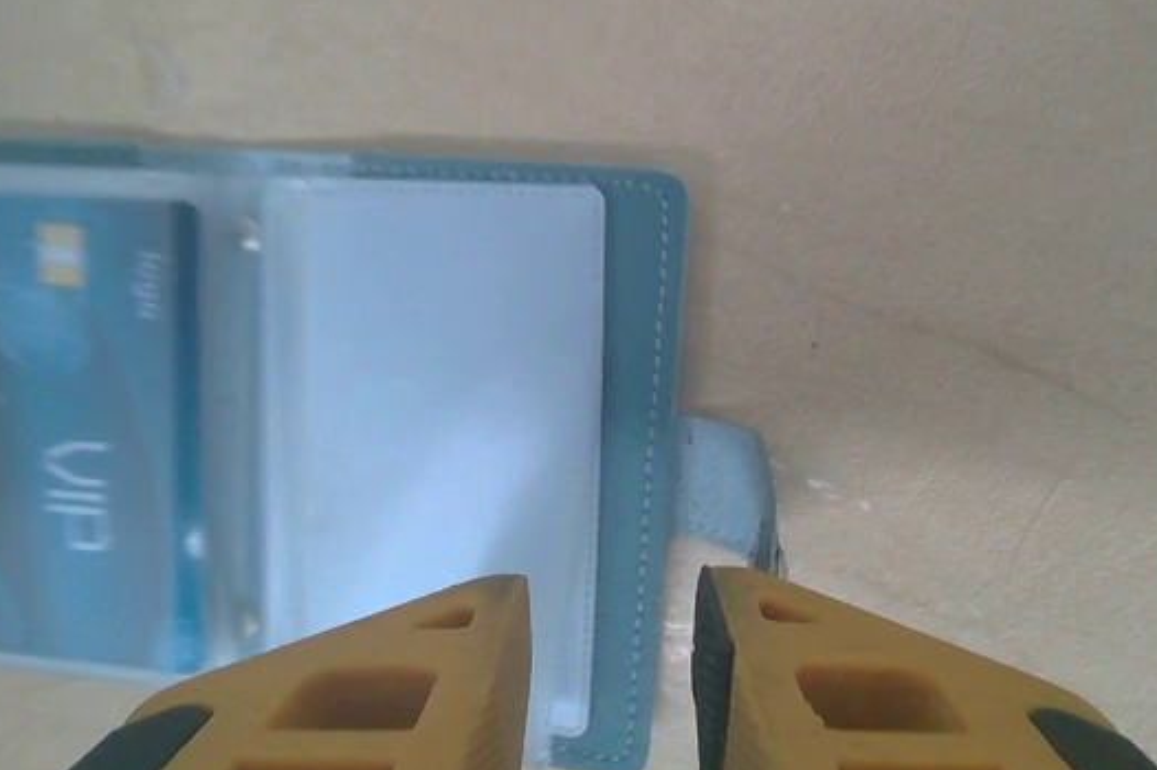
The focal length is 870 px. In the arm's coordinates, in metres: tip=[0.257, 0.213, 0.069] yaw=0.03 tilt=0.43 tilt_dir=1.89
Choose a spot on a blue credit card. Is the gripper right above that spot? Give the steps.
Blue credit card: at (62, 293)
Going straight down, the gripper lands at: (665, 474)
Error right in the picture ≈ -0.106 m
Error up in the picture ≈ 0.031 m
Picture right, in the arm's axes = (cos(yaw), sin(yaw)) = (cos(0.03), sin(0.03)) = (1.000, 0.030)
Picture up, in the arm's axes = (-sin(yaw), cos(yaw)) = (-0.030, 1.000)
Move = error right · picture right + error up · picture up = -0.106 · (1.000, 0.030) + 0.031 · (-0.030, 1.000) = (-0.107, 0.028) m
Target = tip + move = (0.257, 0.213) + (-0.107, 0.028) = (0.150, 0.241) m
Length of the move = √((-0.107)² + 0.028²) = 0.111 m
Lined up (within 0.02 m)? 0.111 ≥ 0.02, so no
